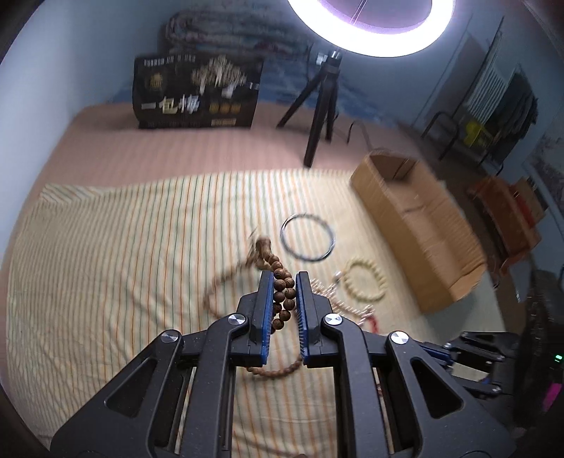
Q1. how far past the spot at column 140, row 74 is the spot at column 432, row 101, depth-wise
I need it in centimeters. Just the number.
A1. 127.9

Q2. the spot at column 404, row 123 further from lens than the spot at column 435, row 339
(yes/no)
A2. Yes.

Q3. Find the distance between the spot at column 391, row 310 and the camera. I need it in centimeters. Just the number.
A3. 23.6

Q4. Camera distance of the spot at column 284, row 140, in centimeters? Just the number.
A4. 40.1

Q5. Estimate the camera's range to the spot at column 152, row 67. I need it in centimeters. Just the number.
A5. 24.8

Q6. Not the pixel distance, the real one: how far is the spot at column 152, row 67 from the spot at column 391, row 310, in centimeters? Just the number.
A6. 52.1

